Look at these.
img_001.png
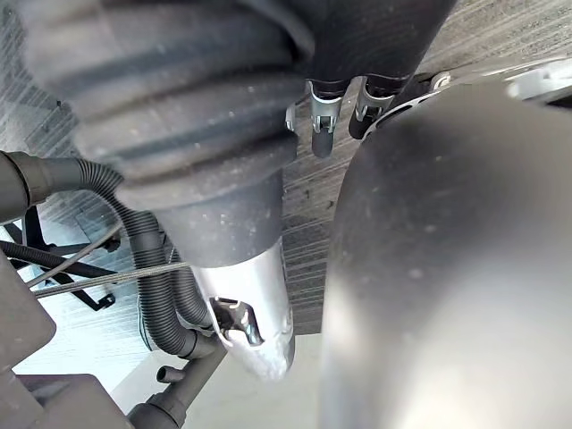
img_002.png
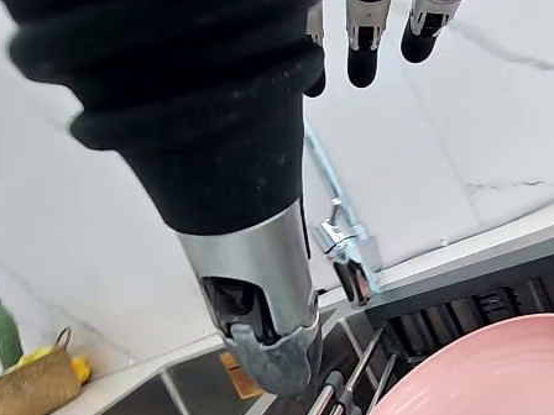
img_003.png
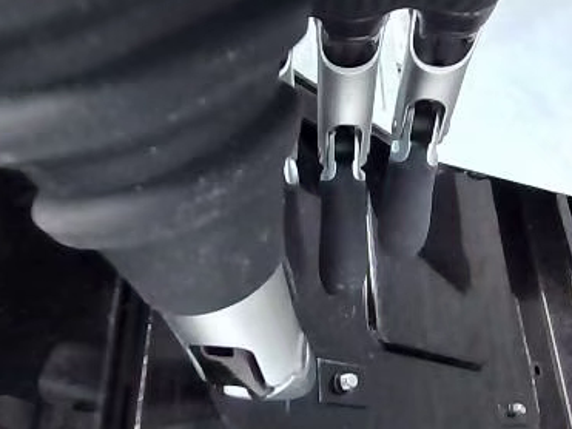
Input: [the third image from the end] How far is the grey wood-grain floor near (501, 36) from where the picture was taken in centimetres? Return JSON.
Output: {"estimate_cm": 44.7}
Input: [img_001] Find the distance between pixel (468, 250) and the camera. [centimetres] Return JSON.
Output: {"estimate_cm": 7.0}
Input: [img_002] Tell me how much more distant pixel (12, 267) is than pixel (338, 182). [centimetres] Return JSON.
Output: {"estimate_cm": 35.6}
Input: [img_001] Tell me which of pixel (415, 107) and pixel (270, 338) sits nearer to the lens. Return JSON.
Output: {"estimate": "pixel (270, 338)"}
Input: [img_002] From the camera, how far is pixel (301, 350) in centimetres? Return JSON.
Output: {"estimate_cm": 8.7}
